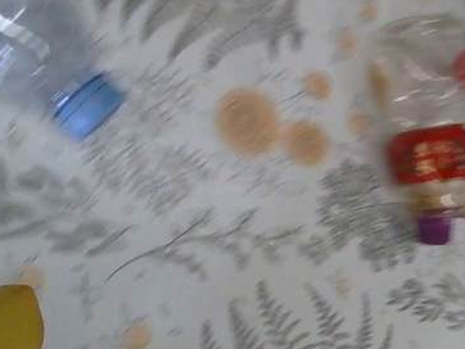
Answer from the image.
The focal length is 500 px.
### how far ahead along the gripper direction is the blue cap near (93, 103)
12.7 centimeters

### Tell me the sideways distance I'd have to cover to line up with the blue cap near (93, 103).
Left: 8.2 centimeters

